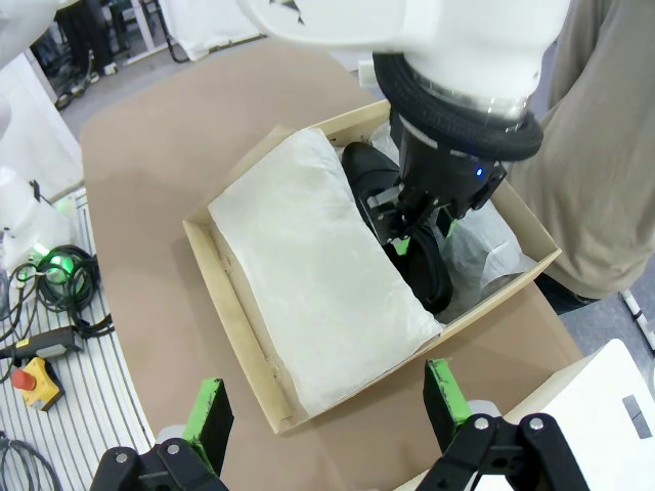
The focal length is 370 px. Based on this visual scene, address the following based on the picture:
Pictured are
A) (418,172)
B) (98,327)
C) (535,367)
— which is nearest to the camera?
(418,172)

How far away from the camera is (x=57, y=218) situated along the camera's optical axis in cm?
65.3

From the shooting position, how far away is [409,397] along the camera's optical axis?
429 mm

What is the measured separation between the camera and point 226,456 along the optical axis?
0.432 metres

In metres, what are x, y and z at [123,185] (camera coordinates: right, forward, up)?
(-0.404, 0.678, 0.146)

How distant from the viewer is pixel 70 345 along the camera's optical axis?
1.782 feet

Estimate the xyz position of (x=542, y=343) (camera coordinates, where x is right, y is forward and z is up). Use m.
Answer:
(0.301, 0.439, -0.117)

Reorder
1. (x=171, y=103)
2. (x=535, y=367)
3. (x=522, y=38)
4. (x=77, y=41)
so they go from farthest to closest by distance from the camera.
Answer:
(x=77, y=41)
(x=171, y=103)
(x=535, y=367)
(x=522, y=38)

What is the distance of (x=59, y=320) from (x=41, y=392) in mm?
154

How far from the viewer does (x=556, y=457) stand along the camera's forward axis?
0.230ft

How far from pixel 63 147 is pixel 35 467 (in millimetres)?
777

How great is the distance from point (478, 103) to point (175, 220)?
0.552 metres

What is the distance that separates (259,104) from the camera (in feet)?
2.308

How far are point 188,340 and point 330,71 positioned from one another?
58.7cm

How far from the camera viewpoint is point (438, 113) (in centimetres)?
17.7

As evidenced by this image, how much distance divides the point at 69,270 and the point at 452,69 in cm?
72.7

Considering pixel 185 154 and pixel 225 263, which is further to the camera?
pixel 185 154

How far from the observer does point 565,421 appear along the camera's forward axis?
0.972 ft

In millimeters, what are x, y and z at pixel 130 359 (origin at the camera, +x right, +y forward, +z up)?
(-296, 512, -158)

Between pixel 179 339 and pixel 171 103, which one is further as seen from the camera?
pixel 171 103

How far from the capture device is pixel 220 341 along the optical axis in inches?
19.85

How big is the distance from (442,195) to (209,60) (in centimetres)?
82.7

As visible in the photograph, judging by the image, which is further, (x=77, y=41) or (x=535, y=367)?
(x=77, y=41)
